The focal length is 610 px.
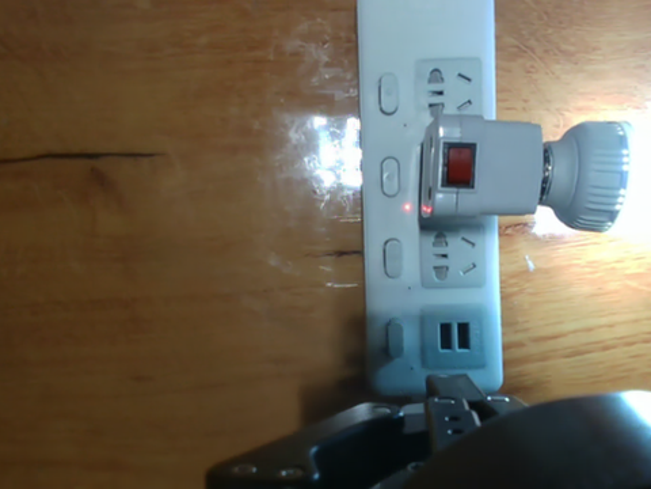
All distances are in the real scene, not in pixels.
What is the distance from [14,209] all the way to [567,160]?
298mm

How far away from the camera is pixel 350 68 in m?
0.347

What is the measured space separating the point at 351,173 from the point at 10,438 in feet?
0.818

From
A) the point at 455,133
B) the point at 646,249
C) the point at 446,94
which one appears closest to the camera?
the point at 455,133

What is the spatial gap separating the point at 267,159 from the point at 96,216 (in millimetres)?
103

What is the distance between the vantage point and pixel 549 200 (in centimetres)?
26.5

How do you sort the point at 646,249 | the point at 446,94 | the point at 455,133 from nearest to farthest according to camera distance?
the point at 455,133 → the point at 446,94 → the point at 646,249

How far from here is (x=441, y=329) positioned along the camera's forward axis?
0.317m

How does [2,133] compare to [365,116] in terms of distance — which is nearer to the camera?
[365,116]

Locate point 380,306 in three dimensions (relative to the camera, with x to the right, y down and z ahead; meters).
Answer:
(0.029, 0.032, 0.319)

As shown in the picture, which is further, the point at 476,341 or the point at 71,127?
the point at 71,127

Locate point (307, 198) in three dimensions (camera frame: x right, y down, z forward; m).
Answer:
(-0.010, -0.026, 0.350)

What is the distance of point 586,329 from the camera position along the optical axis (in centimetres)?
34.3

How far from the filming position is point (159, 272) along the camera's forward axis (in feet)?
1.166

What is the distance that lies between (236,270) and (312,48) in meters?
0.133

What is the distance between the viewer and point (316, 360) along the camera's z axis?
1.154 feet

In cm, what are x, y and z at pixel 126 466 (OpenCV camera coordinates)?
(-11.4, 12.8, 35.8)

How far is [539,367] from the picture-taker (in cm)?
34.5

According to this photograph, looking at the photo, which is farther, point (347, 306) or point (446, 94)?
point (347, 306)

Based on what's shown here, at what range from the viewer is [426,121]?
31.5 cm

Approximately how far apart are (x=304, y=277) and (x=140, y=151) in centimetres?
11.8

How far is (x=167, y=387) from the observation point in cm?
35.6

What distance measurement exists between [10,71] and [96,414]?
202mm
